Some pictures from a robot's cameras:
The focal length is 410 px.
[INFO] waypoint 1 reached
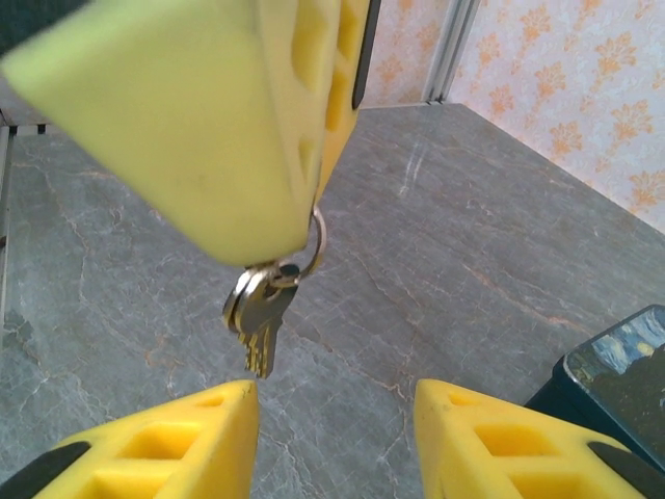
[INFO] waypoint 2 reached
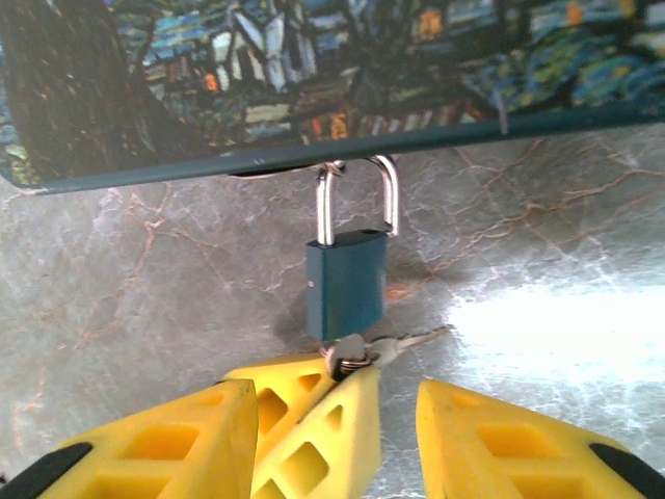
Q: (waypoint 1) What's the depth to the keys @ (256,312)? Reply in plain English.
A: Looks like 2.6 inches.
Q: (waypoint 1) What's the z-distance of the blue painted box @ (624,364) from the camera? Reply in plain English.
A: Around 9.9 inches.
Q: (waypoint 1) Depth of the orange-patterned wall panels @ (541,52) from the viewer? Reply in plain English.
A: I'd estimate 25.0 inches.
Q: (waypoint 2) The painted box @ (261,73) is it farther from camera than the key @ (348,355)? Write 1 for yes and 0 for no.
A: 0
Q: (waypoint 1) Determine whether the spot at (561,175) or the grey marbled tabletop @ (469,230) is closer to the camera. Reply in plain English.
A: The grey marbled tabletop @ (469,230) is closer.
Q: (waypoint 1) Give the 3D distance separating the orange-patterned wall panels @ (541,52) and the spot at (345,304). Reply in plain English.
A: Around 21.8 inches, point to point.
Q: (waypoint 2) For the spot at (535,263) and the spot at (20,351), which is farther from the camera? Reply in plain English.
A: That's the spot at (20,351).
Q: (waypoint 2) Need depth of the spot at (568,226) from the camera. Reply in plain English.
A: Depth: 4.5 inches.
